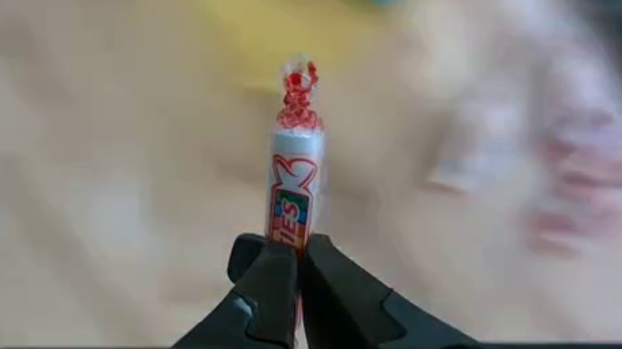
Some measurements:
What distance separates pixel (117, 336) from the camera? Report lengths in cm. 26.9 cm
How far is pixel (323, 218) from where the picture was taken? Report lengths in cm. 29.9 cm
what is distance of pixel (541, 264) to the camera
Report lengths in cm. 33.3 cm
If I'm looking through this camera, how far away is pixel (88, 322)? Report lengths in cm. 26.5 cm
